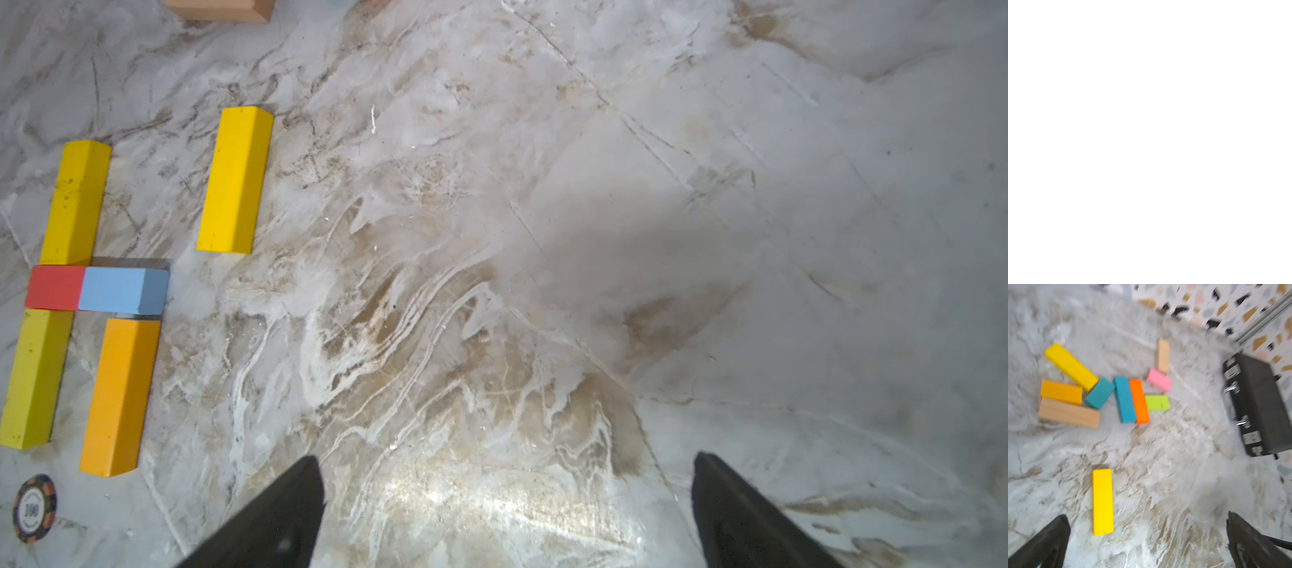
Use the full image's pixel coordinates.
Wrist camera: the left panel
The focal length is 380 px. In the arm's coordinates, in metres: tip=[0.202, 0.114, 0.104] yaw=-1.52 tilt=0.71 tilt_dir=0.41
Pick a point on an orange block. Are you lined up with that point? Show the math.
Orange block: at (119, 397)
Where the gripper would land if lowered straight down: (567, 411)
Gap right in the image ≈ -0.282 m
Gap up in the image ≈ -0.005 m (measured parallel to the ground, though from here the point appears above the landing spot)
Image right, in the arm's axes = (cos(yaw), sin(yaw)) = (cos(-1.52), sin(-1.52)) = (0.051, -0.999)
Image up, in the arm's axes = (-sin(yaw), cos(yaw)) = (0.999, 0.051)
Move = gap right * image right + gap up * image up = -0.282 * (0.051, -0.999) + (-0.005) * (0.999, 0.051) = (-0.019, 0.281) m
New position = tip + move = (0.202, 0.114) + (-0.019, 0.281) = (0.183, 0.395) m
Length of the move = sqrt((-0.019)^2 + 0.281^2) = 0.282 m
Lined up (within 0.02 m)? 0.282 >= 0.02, so no
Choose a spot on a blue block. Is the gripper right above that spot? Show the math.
Blue block: at (125, 291)
Where the gripper would land if lowered straight down: (567, 411)
Gap right in the image ≈ -0.289 m
Gap up in the image ≈ 0.058 m
Image right, in the arm's axes = (cos(yaw), sin(yaw)) = (cos(-1.52), sin(-1.52)) = (0.051, -0.999)
Image up, in the arm's axes = (-sin(yaw), cos(yaw)) = (0.999, 0.051)
Move = gap right * image right + gap up * image up = -0.289 * (0.051, -0.999) + 0.058 * (0.999, 0.051) = (0.043, 0.292) m
New position = tip + move = (0.202, 0.114) + (0.043, 0.292) = (0.245, 0.406) m
Length of the move = sqrt(0.043^2 + 0.292^2) = 0.295 m
Lined up (within 0.02 m)? 0.295 >= 0.02, so no
